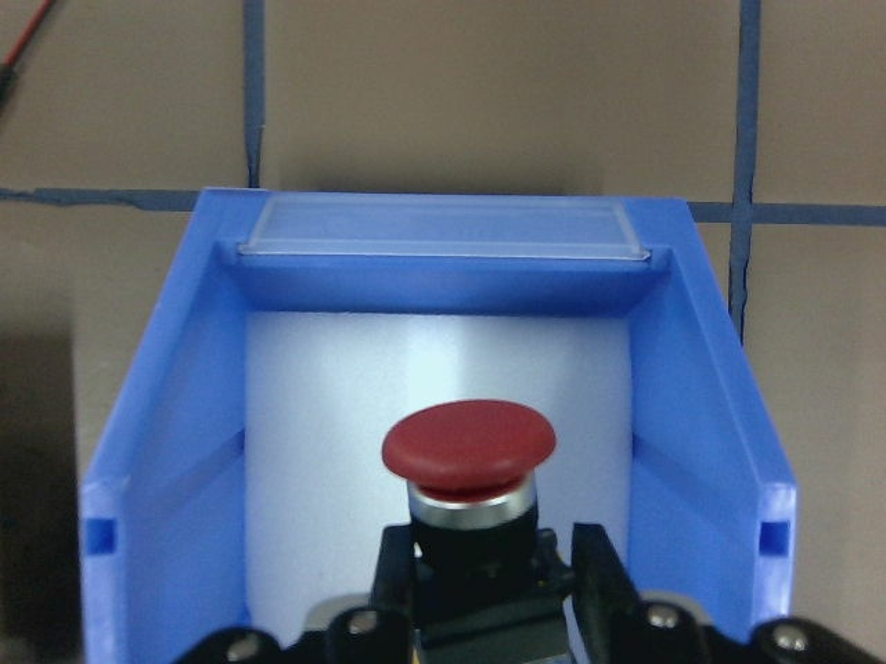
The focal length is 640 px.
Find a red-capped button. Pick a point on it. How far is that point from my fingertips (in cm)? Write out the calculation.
Where the fingertips would meet: at (493, 565), depth ≈ 16.0 cm
Red-capped button: at (465, 450), depth ≈ 15.1 cm
Ahead = object depth − fingertip depth = 15.1 − 16.0 = -0.9 cm
Right of the fingertips ≈ -0.7 cm
Down from the fingertips ≈ -3.1 cm
Distance = √(ahead² + right² + down²) = √((-0.9)² + (-0.7)² + (-3.1)²) = 3.3 cm
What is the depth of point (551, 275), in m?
0.23
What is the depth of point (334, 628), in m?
0.11
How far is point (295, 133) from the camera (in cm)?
27.6
